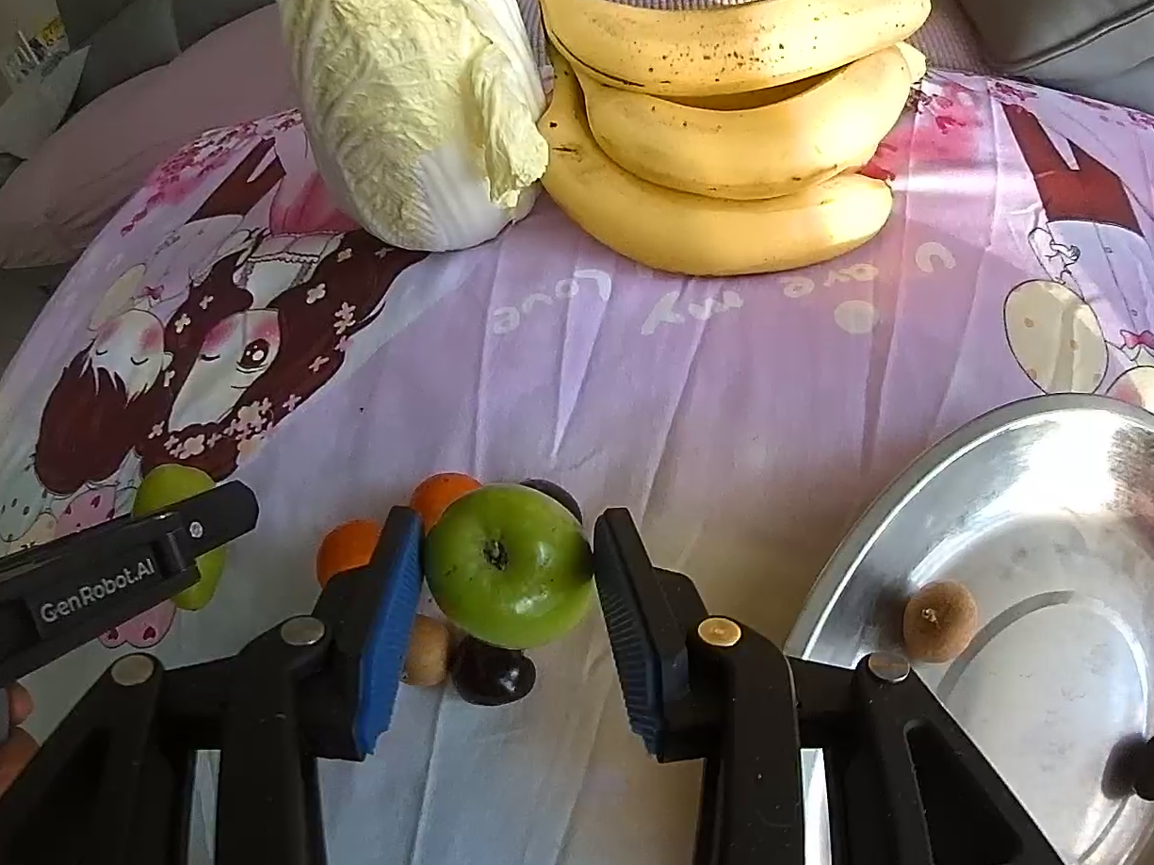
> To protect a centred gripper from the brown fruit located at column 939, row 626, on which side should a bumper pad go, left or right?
right
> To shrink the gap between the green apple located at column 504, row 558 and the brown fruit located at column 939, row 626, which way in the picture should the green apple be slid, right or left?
right
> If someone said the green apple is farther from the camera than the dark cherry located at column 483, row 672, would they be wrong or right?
wrong
